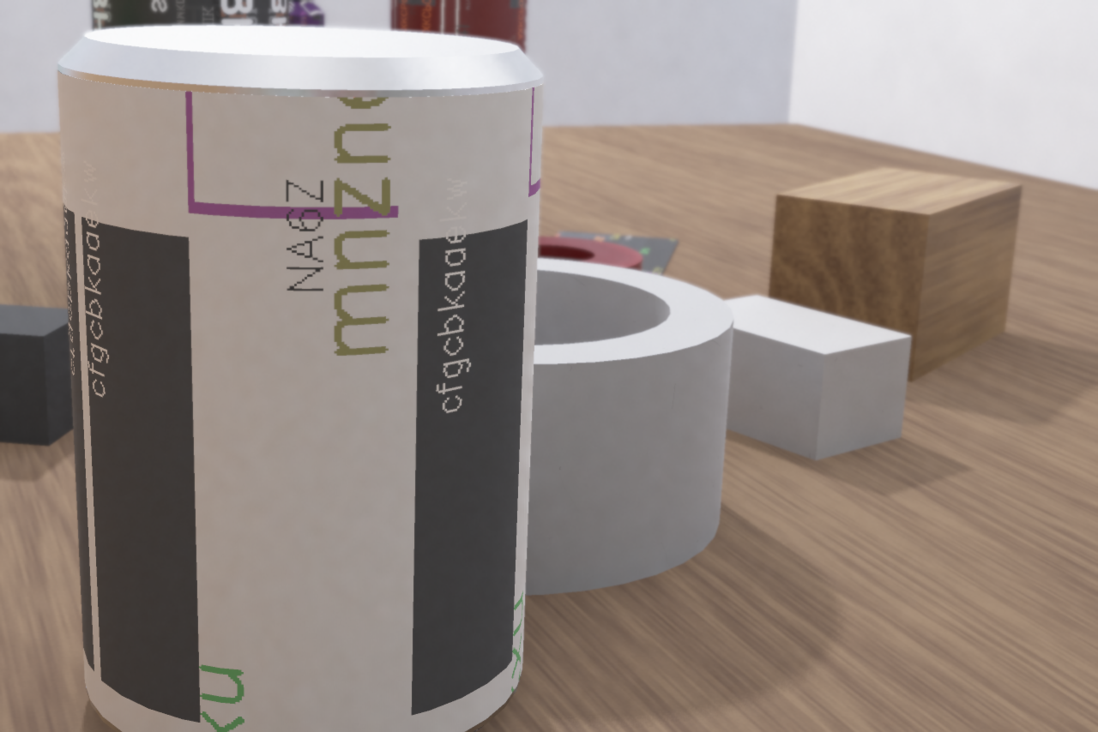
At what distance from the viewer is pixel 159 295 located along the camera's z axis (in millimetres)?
215

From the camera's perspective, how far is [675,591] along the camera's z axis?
1.026 ft

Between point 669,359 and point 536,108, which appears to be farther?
point 669,359

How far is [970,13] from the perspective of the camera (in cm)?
98.5

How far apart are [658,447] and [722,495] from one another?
61 millimetres

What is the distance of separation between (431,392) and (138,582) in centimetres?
5.3

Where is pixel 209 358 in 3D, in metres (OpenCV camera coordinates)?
(-0.047, -0.001, 0.215)

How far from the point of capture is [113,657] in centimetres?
23.8

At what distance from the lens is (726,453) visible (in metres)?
0.400

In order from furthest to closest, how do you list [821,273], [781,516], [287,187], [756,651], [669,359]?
1. [821,273]
2. [781,516]
3. [669,359]
4. [756,651]
5. [287,187]

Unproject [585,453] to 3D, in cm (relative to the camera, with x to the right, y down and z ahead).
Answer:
(0.7, 1.7, 30.3)

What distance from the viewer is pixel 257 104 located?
205 millimetres

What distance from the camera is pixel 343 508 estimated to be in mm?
222

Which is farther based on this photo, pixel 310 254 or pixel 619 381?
pixel 619 381

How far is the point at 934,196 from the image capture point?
494 mm

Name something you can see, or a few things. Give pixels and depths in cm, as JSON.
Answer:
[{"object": "can", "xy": [300, 373], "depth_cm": 21.5}]

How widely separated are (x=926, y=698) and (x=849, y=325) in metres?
0.165

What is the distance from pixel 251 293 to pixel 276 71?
0.030 meters
